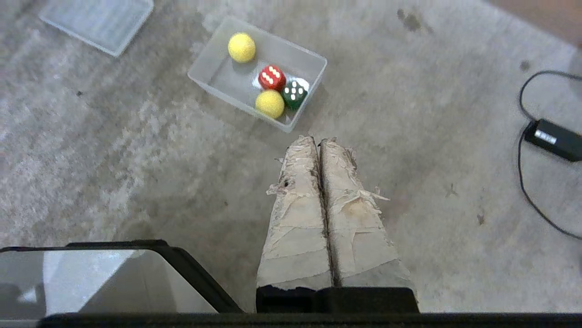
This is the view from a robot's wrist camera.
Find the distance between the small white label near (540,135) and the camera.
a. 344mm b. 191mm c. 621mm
c
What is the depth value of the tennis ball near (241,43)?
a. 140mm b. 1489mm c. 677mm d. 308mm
c
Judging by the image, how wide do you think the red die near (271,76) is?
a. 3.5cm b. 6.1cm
b
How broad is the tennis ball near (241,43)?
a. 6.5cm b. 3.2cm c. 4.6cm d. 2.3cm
a
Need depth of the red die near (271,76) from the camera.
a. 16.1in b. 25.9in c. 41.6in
b
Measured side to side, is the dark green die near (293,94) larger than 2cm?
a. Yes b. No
a
